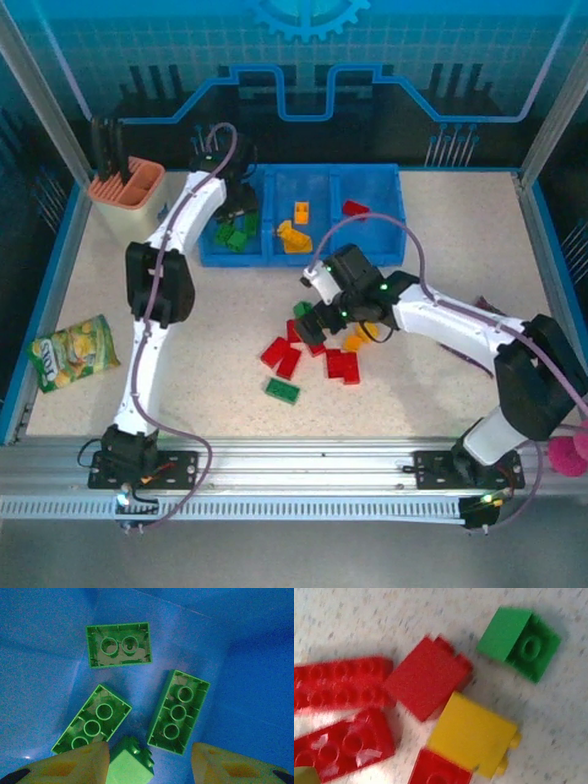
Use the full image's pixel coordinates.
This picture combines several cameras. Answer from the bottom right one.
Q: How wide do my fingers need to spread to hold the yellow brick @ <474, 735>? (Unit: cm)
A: about 3.9 cm
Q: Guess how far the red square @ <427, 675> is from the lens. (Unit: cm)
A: about 16.3 cm
